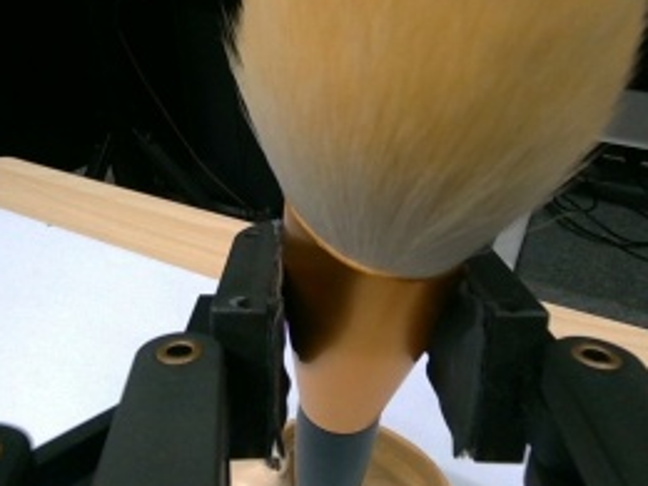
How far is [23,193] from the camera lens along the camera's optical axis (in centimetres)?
53.5

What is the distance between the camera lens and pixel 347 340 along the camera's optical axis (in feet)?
0.283

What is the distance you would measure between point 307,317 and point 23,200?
0.530 m

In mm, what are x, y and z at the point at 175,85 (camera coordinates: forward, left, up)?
(1390, 390, 412)

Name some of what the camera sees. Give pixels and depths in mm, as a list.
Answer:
- makeup brush [434, 100]: 52 mm

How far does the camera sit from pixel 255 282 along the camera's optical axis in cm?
7.9

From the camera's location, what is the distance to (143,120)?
1397 mm

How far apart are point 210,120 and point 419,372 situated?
3.943ft

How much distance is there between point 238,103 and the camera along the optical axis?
4.395ft

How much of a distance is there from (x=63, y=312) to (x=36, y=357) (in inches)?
1.55

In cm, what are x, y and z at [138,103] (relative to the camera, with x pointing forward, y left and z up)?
(136.6, 48.0, 36.1)

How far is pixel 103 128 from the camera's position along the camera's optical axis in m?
1.298

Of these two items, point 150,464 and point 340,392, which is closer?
point 150,464

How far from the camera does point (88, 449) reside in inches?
2.50

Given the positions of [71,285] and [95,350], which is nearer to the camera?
[95,350]

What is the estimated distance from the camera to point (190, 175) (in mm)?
1521

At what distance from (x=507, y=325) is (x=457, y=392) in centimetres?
1.6
